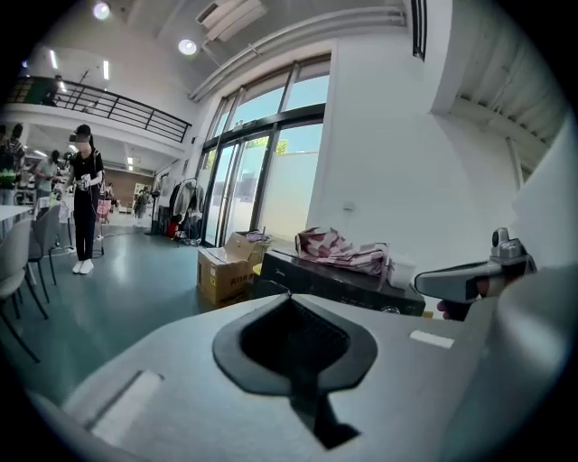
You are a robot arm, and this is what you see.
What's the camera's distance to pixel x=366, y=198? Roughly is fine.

Its depth is about 1.1 metres.

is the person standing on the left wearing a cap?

Yes, a dark cap.

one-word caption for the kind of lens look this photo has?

Fisheye

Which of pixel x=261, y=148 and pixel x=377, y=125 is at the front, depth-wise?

pixel x=377, y=125

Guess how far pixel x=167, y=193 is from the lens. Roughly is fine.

Its depth is about 3.2 metres.

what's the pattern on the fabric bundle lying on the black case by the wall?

It has a mottled pattern of dark red and pale pinkish-white patches.

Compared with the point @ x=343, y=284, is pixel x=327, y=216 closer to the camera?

No

